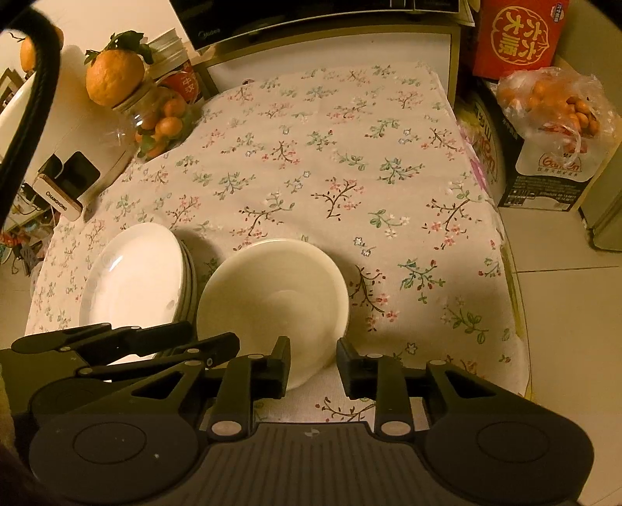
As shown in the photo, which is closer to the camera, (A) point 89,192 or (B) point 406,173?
(B) point 406,173

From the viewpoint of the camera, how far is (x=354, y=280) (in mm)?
249

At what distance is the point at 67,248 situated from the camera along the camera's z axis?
1.262ft

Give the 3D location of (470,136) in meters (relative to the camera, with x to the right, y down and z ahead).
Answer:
(0.386, -0.339, 0.574)

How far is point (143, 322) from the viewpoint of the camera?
257 mm

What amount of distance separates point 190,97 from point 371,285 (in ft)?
1.539

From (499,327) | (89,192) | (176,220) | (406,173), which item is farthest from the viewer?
(89,192)

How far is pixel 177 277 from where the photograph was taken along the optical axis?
252 mm

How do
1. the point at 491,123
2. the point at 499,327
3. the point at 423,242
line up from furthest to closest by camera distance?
the point at 491,123
the point at 423,242
the point at 499,327

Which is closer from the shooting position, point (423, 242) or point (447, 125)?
point (423, 242)

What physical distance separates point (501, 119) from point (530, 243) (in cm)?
28.5

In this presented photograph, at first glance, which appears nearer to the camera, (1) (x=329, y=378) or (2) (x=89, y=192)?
(1) (x=329, y=378)

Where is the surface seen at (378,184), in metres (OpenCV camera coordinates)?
(0.068, -0.094, 0.287)

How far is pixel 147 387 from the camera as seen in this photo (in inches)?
2.70

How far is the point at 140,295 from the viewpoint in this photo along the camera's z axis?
27.0 centimetres

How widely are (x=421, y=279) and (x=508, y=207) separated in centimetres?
52.9

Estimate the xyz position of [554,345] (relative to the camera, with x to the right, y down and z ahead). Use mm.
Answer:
(498, 148, 426)

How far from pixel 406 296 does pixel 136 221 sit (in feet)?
1.156

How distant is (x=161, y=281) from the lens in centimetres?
26.4

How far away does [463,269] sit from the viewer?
230 mm

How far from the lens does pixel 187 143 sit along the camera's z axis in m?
0.392

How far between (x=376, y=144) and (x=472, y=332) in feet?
0.780

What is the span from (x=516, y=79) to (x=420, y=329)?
59.0 centimetres
